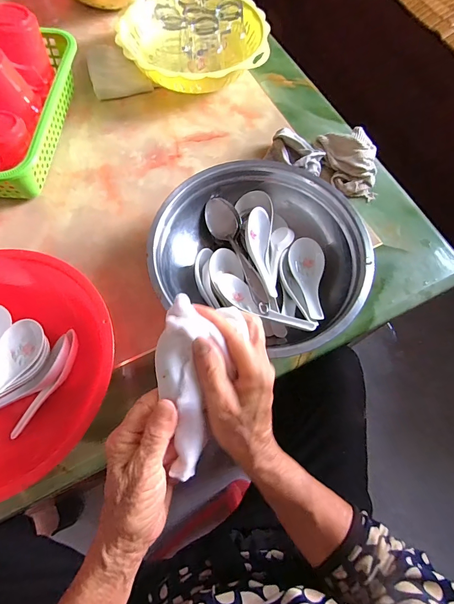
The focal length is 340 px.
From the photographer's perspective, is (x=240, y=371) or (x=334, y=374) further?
(x=334, y=374)

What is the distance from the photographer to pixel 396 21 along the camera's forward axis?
86.7 centimetres

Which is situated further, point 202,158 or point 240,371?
point 202,158

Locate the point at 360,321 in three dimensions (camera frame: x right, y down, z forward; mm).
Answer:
(177, 26, 446)

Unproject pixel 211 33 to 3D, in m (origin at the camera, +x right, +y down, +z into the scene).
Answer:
(-0.023, -0.415, 0.520)

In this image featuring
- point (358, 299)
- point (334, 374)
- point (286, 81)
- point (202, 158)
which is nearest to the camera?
point (358, 299)

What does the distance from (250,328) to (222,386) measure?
61 millimetres

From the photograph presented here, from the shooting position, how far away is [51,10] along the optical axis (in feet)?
2.684

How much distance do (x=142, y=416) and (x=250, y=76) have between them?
0.612 m

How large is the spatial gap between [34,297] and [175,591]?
0.354m

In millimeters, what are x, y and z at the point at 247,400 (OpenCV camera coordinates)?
(16, 77, 265)

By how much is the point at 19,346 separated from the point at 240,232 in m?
0.302

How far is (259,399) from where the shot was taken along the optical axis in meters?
0.264

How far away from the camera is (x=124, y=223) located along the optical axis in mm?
490

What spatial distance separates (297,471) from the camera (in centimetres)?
29.3

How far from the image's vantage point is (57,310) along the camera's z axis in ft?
1.291

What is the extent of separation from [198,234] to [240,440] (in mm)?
291

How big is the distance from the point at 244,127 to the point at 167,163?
14.8 cm

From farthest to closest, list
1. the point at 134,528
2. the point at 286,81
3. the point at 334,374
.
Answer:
the point at 286,81 → the point at 334,374 → the point at 134,528

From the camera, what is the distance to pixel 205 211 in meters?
0.464

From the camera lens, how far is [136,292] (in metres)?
0.450

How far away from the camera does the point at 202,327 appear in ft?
0.887

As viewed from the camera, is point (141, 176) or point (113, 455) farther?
point (141, 176)
